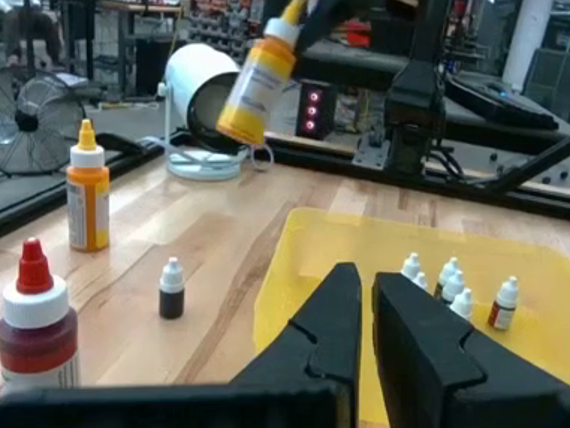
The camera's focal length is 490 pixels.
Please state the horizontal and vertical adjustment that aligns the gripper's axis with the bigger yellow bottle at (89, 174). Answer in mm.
left 225 mm, then down 69 mm
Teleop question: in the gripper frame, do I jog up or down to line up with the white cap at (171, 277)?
down
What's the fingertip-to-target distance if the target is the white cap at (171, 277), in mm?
301 mm
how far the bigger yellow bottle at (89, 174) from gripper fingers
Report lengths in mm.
395 mm
